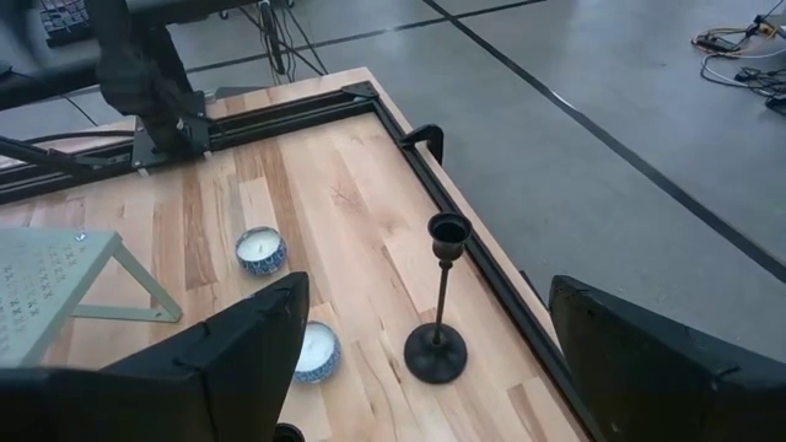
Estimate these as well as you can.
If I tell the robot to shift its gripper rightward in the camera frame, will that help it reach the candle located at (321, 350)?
No

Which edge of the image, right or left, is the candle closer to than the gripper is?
Left

